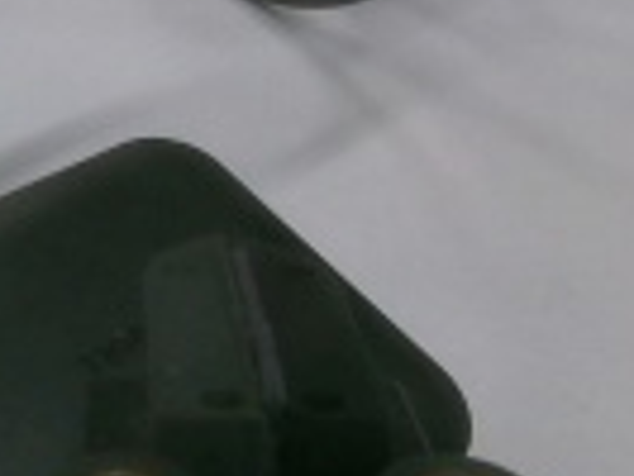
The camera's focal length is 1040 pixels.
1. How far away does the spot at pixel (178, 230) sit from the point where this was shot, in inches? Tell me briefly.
4.9 inches from the camera.
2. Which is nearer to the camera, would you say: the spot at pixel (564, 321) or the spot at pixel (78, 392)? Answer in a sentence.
The nearer one is the spot at pixel (78, 392).
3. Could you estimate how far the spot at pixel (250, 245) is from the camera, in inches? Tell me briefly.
About 4.3 inches.
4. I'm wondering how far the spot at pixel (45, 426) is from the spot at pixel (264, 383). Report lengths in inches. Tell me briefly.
1.2 inches or so.
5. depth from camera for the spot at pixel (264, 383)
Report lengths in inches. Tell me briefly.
Approximately 3.2 inches.
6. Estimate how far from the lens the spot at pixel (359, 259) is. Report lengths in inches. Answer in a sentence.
The camera is 8.6 inches from the spot at pixel (359, 259).
